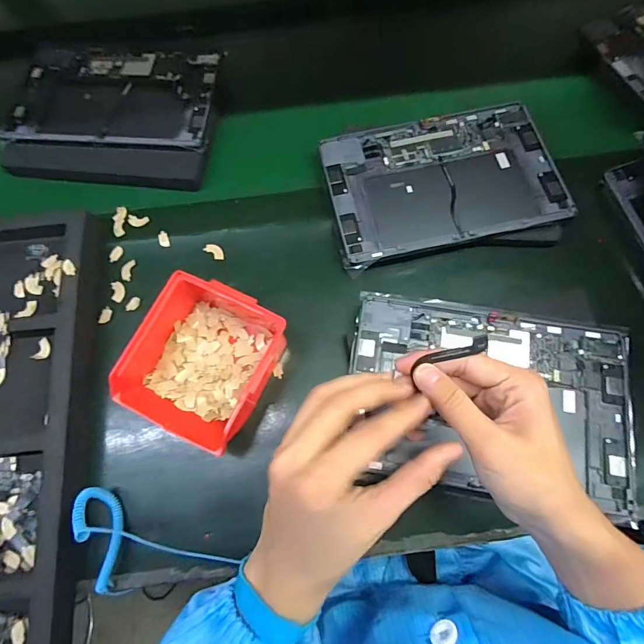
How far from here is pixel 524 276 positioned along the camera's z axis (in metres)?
0.449

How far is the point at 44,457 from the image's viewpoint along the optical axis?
1.207ft

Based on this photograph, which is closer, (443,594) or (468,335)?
(443,594)

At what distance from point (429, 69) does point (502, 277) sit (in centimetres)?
58.9

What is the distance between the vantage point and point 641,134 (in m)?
0.448

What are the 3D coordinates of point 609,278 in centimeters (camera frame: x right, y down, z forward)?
(31.4, -4.7, 43.8)

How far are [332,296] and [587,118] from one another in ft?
1.504

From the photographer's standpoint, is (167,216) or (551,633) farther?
(167,216)

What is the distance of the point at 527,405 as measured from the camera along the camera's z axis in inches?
9.96

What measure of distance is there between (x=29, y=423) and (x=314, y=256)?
1.087 ft

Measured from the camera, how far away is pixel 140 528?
37.7cm

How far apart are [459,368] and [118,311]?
0.359 m

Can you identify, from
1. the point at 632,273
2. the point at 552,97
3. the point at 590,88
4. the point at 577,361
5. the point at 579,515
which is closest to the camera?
the point at 579,515

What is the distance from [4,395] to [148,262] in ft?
0.638

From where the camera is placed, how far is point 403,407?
0.243 metres

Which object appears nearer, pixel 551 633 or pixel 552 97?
pixel 551 633

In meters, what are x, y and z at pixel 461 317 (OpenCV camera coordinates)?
(0.140, -0.004, 0.404)

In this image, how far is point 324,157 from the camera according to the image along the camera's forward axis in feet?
1.528

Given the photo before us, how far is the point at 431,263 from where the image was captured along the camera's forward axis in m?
0.458

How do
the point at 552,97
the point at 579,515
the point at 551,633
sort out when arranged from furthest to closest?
the point at 552,97 > the point at 551,633 > the point at 579,515

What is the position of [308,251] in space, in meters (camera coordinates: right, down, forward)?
(-0.016, -0.081, 0.461)

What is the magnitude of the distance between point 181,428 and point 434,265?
0.319 metres

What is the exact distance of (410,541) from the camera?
1.222ft
